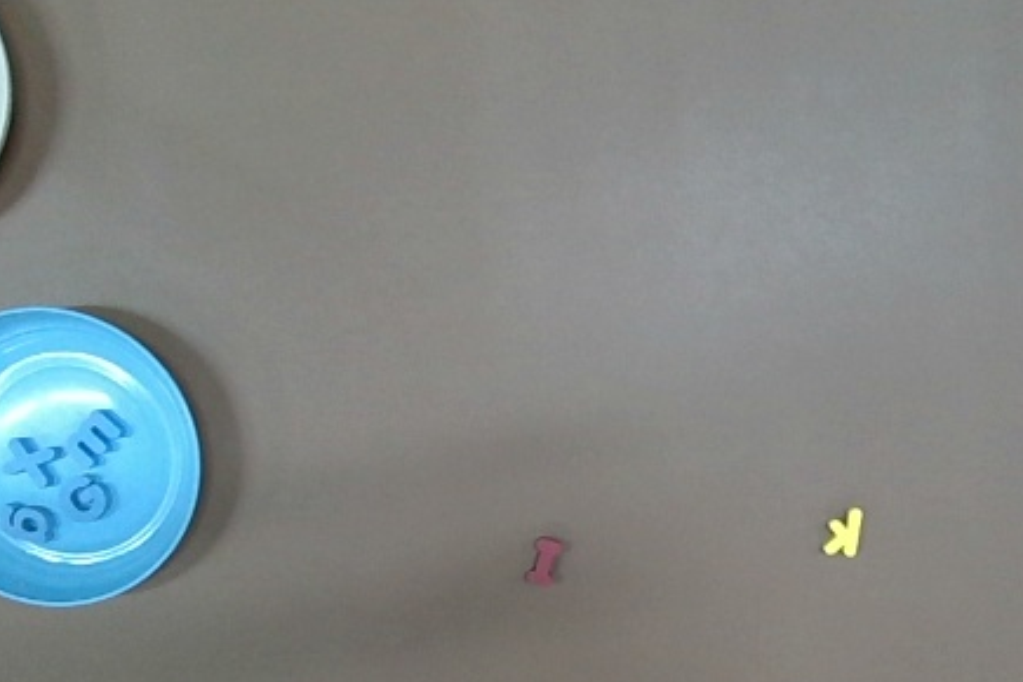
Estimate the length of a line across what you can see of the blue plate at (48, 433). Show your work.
Actual size ≈ 19.6 cm
Edge pixels: (48, 309), (48, 603)
Size in the image = 603 − 309 = 294 px
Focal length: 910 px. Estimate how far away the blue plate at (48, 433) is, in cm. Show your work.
Depth = focal length × actual size ÷ size in the image = 910 × 19.6 ÷ 294 = 60.7 cm
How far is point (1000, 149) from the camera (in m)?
0.590
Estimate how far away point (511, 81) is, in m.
0.586
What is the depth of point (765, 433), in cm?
61.5
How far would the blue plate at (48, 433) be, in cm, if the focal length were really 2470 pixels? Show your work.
Depth = focal length × actual size ÷ size in the image = 2470 × 19.6 ÷ 294 = 164.7 cm
